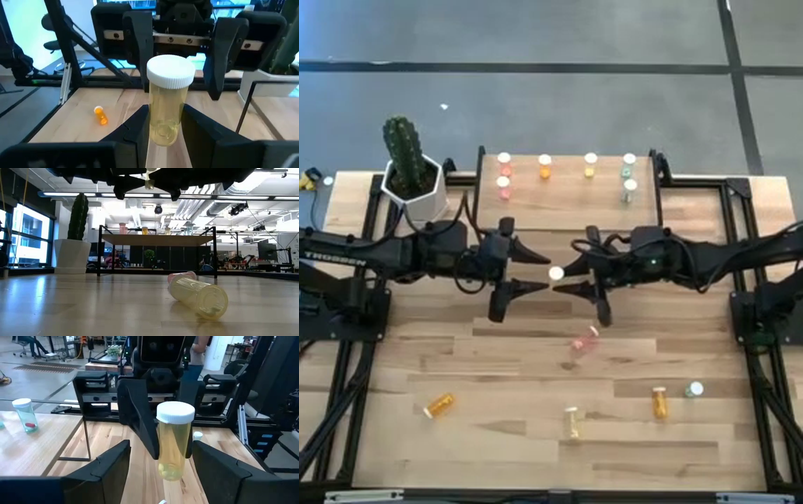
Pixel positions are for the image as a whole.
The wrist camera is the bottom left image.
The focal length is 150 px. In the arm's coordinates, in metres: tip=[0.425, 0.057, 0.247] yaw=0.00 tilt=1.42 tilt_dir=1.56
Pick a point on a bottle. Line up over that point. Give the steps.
Bottle: pixel (173, 443)
Spot straight below the gripper: (164, 447)
Error right in the picture ≈ 0.007 m
Error up in the picture ≈ 0.002 m
Picture right, in the arm's axes = (cos(yaw), sin(yaw)) = (cos(0.00), sin(0.00)) = (1.000, 0.000)
Picture up, in the arm's axes = (-sin(yaw), cos(yaw)) = (0.000, 1.000)
Move = error right × picture right + error up × picture up = 0.007 × (1.000, 0.000) + 0.002 × (0.000, 1.000) = (0.007, 0.002) m
Goal = tip + move = (0.425, 0.057) + (0.007, 0.002) = (0.432, 0.059) m
Length of the move = √(0.007² + 0.002²) = 0.007 m
Lined up already (within 0.02 m)? 0.007 < 0.02, so yes
